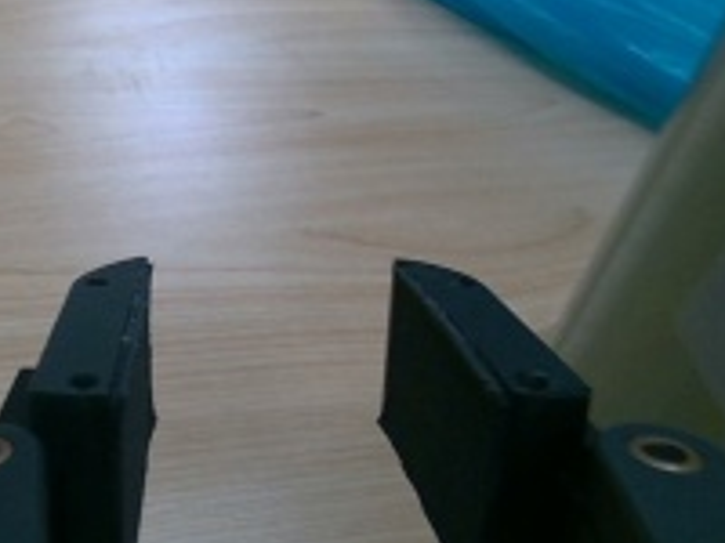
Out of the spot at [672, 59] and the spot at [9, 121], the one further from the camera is the spot at [672, 59].
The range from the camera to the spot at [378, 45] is 32.6 cm.
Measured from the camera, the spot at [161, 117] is 25.9 cm away.
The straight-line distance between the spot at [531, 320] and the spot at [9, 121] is 17.2 cm.
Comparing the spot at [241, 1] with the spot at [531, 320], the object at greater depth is the spot at [241, 1].
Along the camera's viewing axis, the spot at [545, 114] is 31.9 cm out.
